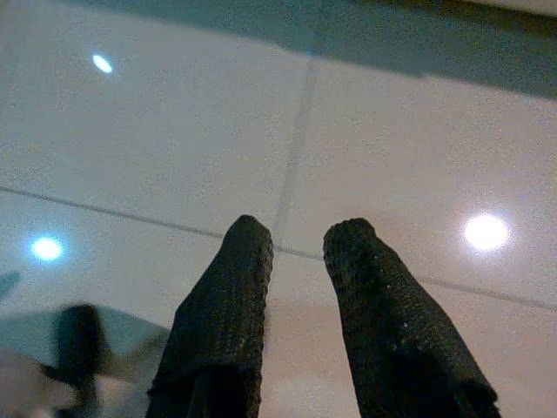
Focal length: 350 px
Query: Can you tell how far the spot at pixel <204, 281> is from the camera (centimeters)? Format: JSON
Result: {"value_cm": 7}
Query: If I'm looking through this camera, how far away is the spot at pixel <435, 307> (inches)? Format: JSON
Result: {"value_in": 3}
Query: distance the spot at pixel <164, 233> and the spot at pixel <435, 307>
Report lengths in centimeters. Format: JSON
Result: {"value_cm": 61}
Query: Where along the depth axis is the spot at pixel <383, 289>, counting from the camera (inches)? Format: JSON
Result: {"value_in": 3}
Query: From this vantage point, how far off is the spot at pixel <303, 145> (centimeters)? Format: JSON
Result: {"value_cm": 67}
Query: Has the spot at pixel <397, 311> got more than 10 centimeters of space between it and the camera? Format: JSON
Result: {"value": false}
